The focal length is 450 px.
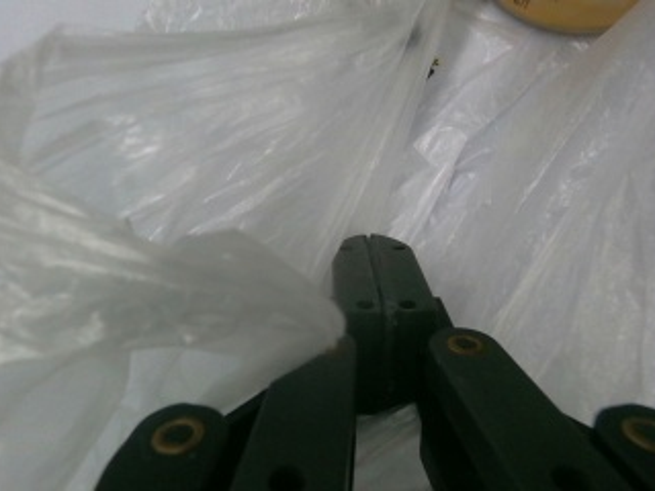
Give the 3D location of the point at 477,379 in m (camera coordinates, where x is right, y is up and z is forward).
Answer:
(0.021, -0.019, 0.063)

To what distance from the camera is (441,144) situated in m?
0.123

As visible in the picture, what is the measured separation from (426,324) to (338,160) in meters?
0.062

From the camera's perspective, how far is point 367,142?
12.5 cm

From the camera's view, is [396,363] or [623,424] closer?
[623,424]

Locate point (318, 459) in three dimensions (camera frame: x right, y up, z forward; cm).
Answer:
(-0.1, -2.4, 5.0)

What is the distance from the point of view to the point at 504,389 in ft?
0.200

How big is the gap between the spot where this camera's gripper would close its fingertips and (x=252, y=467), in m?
0.069

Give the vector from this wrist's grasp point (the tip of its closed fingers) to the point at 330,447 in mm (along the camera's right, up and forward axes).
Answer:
(-9, -16, -61)

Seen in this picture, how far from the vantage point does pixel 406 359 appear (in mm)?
78

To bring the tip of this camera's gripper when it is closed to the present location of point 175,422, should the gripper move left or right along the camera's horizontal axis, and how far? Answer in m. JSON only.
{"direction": "left", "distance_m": 0.029}

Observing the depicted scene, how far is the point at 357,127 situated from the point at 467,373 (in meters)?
0.081

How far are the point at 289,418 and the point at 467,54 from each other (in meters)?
0.113

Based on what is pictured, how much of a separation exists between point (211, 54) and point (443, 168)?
0.077 metres

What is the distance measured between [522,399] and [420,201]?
6.9cm

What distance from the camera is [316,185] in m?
0.123

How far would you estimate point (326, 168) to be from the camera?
0.124m

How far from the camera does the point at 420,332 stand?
0.077 meters

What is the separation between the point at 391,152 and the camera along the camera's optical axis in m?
0.124

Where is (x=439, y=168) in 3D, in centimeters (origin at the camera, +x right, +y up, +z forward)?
(3.1, 2.1, 12.2)

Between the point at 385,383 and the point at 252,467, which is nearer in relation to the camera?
the point at 252,467

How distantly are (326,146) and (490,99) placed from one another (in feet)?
0.157

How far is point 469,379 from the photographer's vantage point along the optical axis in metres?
0.064
